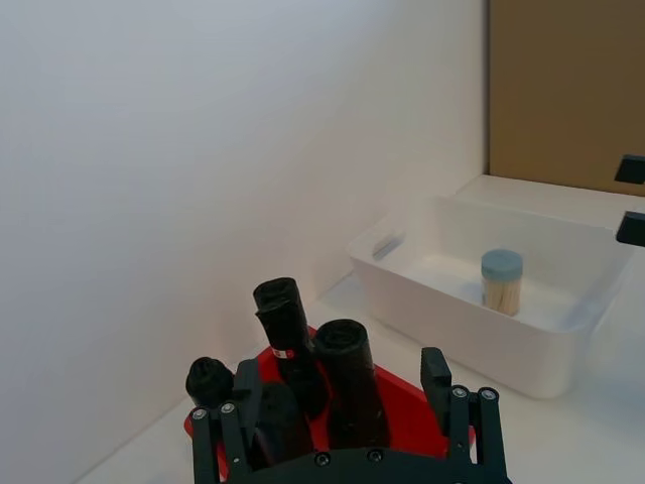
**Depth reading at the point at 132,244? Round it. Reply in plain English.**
The camera sees the point at 132,244 at a depth of 0.44m.

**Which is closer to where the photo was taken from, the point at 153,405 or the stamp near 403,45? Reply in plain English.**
I can't find the stamp in this picture.

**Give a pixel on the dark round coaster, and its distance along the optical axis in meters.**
I can't spot any dark round coaster.

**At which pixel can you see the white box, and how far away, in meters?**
474,338, 0.44m

